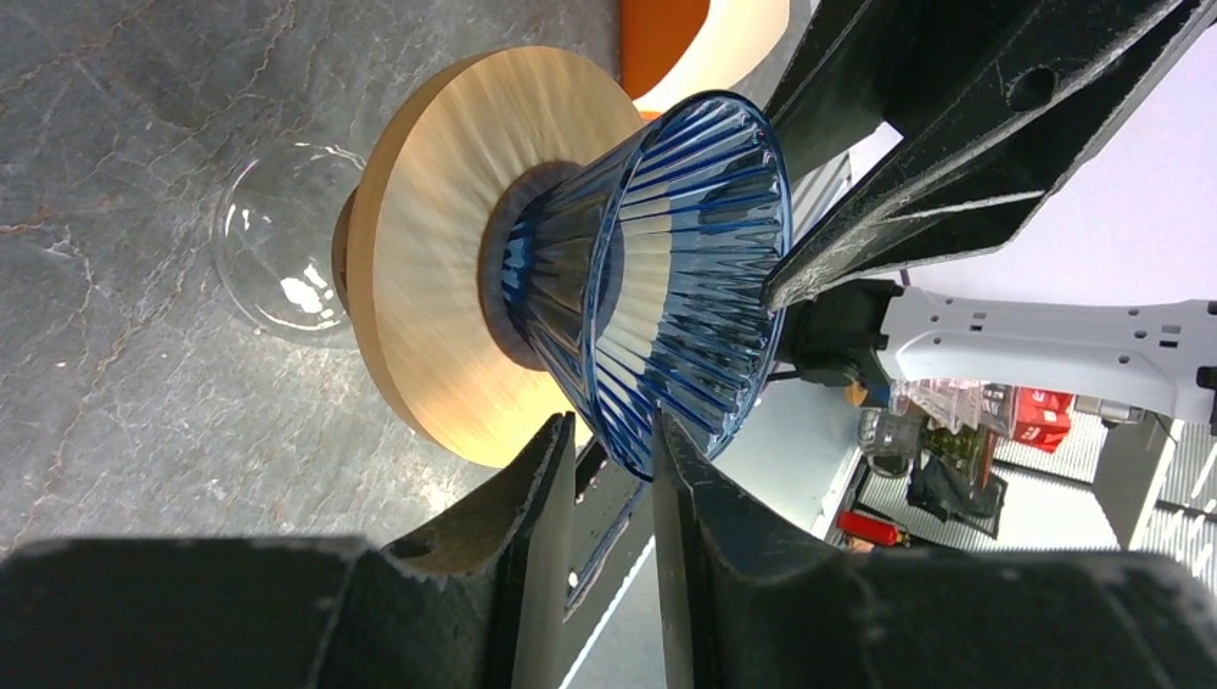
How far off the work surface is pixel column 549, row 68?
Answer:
It's 0.145 m up.
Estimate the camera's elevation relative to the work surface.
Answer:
The camera is at 0.271 m.
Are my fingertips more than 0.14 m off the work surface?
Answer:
Yes
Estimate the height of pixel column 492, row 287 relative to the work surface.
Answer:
It's 0.145 m up.
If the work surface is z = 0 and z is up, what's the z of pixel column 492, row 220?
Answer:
It's 0.145 m up.
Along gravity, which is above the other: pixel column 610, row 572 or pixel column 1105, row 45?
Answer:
Pixel column 1105, row 45 is higher.
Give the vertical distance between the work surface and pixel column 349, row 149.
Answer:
Its height is 0.000 m.
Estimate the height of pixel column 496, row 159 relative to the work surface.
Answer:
It's 0.145 m up.
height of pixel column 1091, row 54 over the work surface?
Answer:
Its height is 0.261 m.
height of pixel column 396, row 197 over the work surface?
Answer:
Its height is 0.145 m.
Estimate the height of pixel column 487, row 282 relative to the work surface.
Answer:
Its height is 0.145 m.
